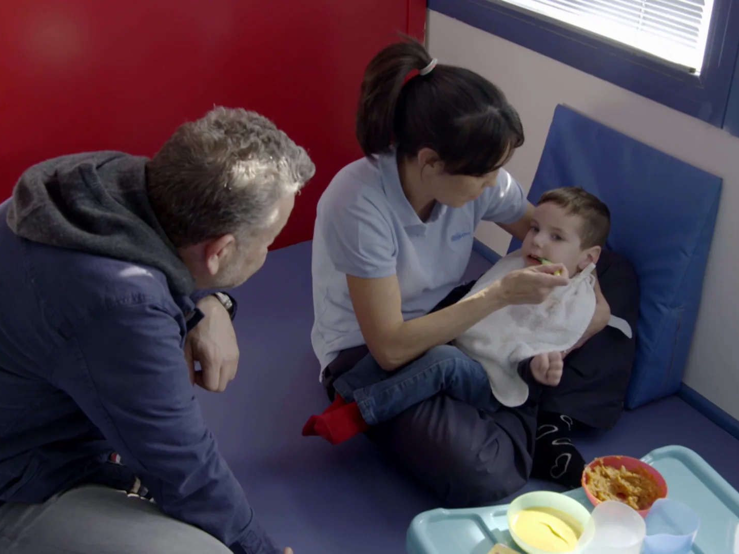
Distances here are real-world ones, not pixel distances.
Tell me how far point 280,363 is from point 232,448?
38 centimetres

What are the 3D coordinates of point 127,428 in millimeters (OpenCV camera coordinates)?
(-364, 227, 1141)

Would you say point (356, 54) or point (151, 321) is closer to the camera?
point (151, 321)

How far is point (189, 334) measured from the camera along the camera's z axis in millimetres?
1535

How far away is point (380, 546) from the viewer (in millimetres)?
1712

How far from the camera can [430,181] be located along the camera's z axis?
5.61 ft

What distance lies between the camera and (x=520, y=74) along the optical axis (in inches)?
98.0

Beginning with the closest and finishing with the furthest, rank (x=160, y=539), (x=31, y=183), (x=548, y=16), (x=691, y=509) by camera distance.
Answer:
1. (x=31, y=183)
2. (x=160, y=539)
3. (x=691, y=509)
4. (x=548, y=16)

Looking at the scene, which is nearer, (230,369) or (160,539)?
(160,539)

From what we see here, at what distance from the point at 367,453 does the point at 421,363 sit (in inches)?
12.9

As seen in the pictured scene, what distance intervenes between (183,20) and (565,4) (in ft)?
3.87

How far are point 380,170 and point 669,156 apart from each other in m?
0.79

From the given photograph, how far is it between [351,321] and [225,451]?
1.54ft

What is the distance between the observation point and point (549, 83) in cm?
238

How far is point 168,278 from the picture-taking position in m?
1.16

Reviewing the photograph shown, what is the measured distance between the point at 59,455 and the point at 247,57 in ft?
5.51

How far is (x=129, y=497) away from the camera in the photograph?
138cm

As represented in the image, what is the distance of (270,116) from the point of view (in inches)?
108

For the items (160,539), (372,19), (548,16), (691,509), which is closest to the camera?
(160,539)

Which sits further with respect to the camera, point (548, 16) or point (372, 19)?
point (372, 19)

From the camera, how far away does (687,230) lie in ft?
6.45

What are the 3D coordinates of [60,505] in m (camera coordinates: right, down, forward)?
(-0.53, 0.39, 1.29)

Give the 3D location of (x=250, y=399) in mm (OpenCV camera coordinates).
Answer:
(-335, 345, 2156)
